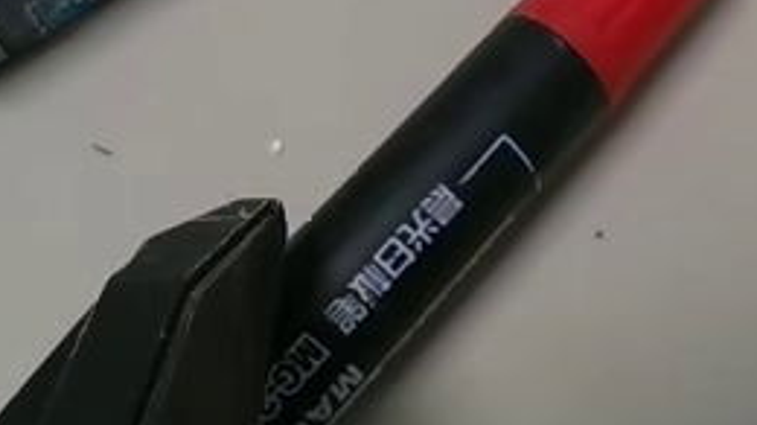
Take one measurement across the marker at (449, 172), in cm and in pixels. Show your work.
Physical size ≈ 1.7 cm
Endpoints: (400, 128), (509, 225)
Size in pixels = √((509 − 400)² + (225 − 128)²) = 146 px
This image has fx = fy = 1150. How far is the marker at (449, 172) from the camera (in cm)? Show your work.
Distance = focal length × physical size / size in pixels = 1150 × 1.7 / 146 = 13.4 cm
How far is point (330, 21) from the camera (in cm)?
15.3
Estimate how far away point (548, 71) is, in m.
0.138
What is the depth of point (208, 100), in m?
0.148
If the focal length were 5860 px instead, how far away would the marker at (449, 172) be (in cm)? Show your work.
Distance = focal length × physical size / size in pixels = 5860 × 1.7 / 146 = 68.2 cm
